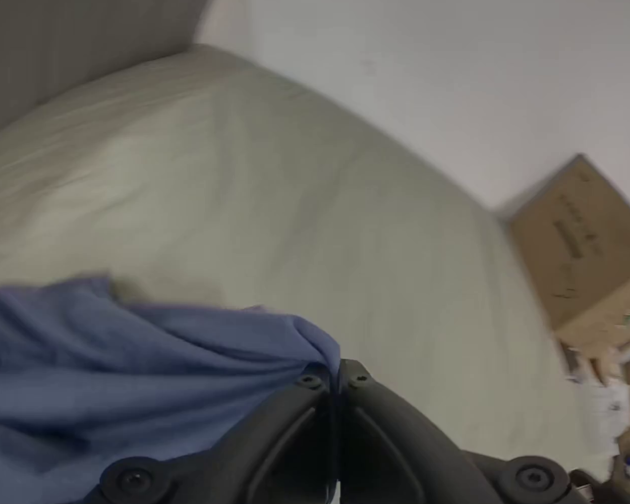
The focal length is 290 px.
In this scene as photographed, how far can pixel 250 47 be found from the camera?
800 millimetres

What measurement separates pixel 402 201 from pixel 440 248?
0.148 m

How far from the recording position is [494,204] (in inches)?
42.62

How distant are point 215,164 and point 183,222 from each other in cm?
14.1

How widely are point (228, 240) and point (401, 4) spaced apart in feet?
2.884

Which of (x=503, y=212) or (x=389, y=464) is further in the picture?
(x=503, y=212)

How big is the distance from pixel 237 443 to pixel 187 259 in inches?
11.33

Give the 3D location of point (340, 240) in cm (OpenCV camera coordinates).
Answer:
(4.2, -1.8, 46.8)

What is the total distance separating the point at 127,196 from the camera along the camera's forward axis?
321 mm

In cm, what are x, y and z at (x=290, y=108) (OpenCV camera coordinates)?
(-7.1, -38.6, 70.9)

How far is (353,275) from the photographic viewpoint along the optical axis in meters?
0.431

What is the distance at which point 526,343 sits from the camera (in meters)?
0.581

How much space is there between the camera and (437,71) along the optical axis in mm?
772

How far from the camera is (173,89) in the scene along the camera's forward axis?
20.78 inches

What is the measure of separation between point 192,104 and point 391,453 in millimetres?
642

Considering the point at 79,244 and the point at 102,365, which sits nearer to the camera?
the point at 102,365

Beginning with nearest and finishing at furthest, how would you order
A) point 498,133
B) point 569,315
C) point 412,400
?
point 412,400
point 569,315
point 498,133

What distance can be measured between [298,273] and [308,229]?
89 millimetres

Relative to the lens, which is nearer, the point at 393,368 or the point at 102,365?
the point at 102,365

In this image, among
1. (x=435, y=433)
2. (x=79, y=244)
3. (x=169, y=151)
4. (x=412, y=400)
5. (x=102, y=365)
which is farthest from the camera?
(x=169, y=151)

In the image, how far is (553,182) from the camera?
3.068 feet

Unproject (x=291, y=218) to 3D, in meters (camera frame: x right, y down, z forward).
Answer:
(-0.037, -0.053, 0.444)

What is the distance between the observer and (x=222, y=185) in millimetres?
415
